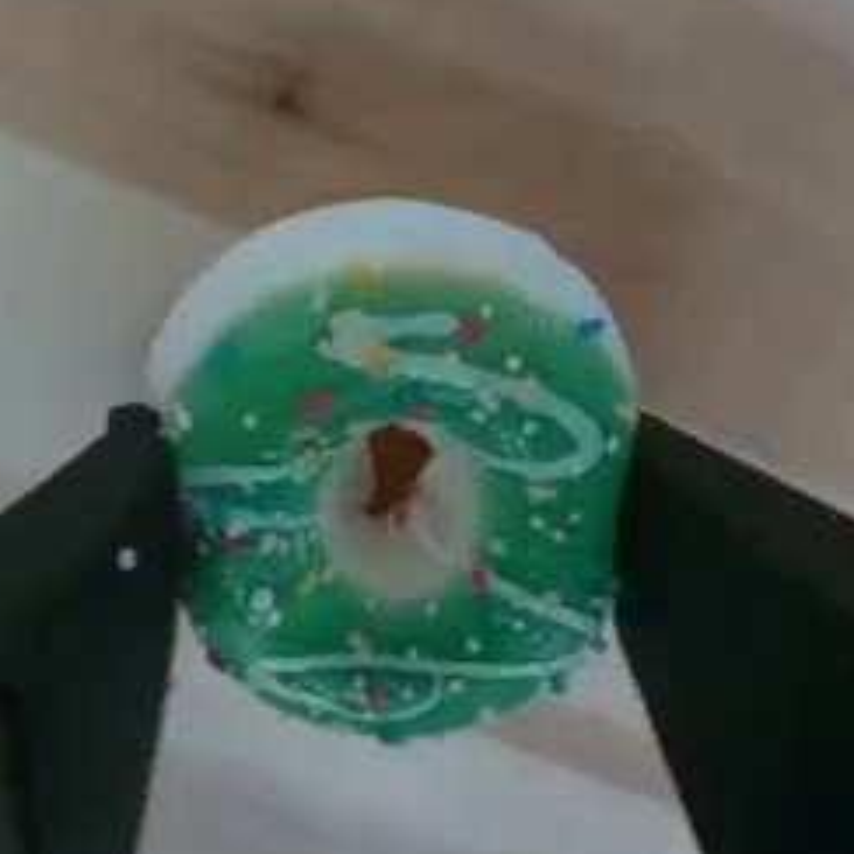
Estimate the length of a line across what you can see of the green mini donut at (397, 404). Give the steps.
Physical span ≈ 3.6 cm
Opposite edges: (185, 501), (632, 437)
Span in the image = √((632 - 185)² + (501 - 437)²) = 452 px
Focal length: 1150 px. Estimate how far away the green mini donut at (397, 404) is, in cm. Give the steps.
Depth = focal length × physical span / span in the image = 1150 × 3.6 / 452 = 9.2 cm
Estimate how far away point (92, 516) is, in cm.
8.2
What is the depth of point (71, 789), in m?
0.069
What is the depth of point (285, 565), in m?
0.094
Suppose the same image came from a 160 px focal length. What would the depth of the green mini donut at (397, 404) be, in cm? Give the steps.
Depth = focal length × physical span / span in the image = 160 × 3.6 / 452 = 1.3 cm
